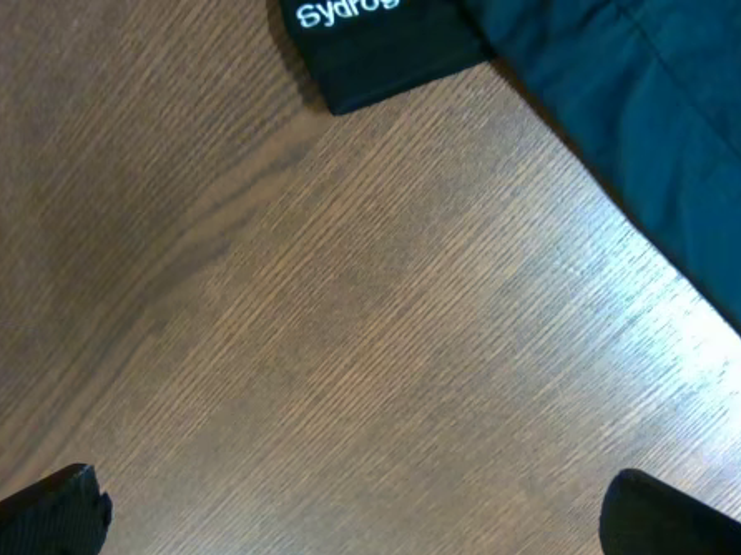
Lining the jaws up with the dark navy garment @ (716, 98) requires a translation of 0.144 m to the right and 0.055 m up.
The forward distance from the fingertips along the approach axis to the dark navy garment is 0.156 m.
